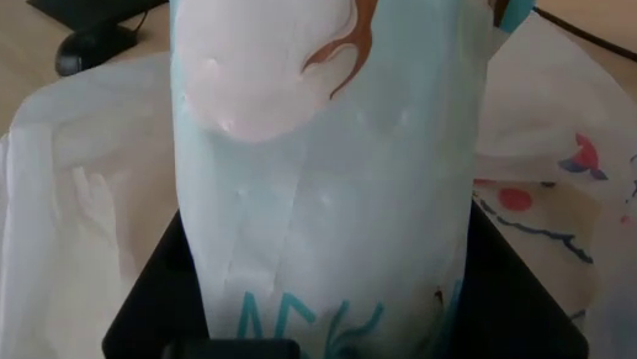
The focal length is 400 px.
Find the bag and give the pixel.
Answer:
(46,201)

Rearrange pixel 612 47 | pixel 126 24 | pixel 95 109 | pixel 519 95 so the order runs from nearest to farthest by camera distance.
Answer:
pixel 95 109 → pixel 519 95 → pixel 612 47 → pixel 126 24

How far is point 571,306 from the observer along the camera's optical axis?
0.175m

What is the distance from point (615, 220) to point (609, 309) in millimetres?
41

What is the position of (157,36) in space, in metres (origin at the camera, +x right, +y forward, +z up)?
(-0.174, 0.420, 0.154)

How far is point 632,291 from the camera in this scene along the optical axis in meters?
0.160

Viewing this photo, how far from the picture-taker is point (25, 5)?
52.2cm

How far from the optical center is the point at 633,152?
0.186m

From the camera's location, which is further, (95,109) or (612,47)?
(612,47)

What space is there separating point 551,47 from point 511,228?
10.4 centimetres

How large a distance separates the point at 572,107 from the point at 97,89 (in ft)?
0.759

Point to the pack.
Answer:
[323,154]

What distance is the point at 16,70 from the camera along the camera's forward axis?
37.3cm

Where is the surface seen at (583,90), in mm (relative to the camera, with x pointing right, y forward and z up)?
(135, 213, 45)

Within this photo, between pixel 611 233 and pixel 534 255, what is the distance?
0.102ft

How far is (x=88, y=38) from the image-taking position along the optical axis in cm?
38.0

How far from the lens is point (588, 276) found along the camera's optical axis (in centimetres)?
18.0

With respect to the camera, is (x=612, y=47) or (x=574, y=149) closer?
(x=574, y=149)

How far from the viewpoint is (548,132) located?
21.8 cm
